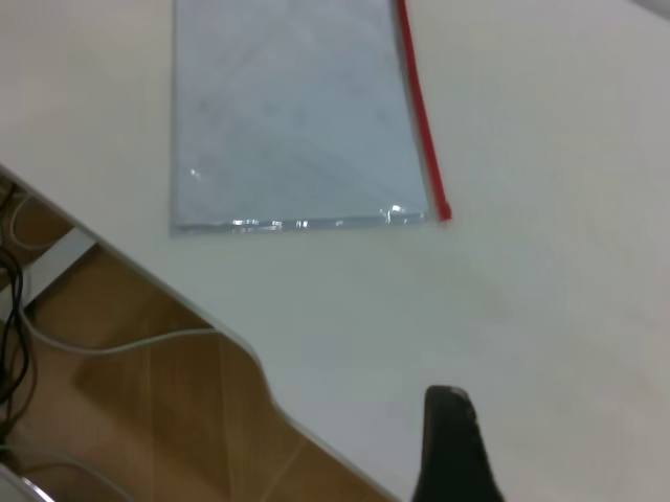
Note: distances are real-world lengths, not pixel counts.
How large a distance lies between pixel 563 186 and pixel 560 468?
24.9 centimetres

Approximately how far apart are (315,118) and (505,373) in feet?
0.924

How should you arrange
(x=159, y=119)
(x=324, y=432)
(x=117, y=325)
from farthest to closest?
(x=117, y=325)
(x=159, y=119)
(x=324, y=432)

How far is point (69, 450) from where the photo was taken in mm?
1220

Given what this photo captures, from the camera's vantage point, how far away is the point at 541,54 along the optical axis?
25.73 inches

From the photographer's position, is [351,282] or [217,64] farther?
[217,64]

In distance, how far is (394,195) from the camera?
55.7 cm

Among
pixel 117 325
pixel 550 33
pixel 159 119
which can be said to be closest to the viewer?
pixel 159 119

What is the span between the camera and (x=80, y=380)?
4.210 feet

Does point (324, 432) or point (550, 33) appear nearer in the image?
point (324, 432)

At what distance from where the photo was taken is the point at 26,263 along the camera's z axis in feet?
4.580

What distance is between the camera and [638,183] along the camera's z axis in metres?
0.586

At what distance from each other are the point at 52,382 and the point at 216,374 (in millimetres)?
320

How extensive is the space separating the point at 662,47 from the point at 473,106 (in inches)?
9.12

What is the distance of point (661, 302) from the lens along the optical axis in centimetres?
52.9

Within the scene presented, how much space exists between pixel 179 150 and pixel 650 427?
17.30 inches

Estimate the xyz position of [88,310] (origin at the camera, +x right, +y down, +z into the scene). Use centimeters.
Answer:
(-50.8, 11.3, 135.3)

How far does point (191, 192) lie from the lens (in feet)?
1.776

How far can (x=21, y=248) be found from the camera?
1.411 metres

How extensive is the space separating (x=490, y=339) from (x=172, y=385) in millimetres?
925

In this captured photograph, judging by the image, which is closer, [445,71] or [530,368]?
[530,368]

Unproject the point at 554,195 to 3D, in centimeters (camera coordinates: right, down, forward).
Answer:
(20.1, -5.5, 57.2)

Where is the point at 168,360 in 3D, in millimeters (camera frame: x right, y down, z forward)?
(-331, 214, 1312)
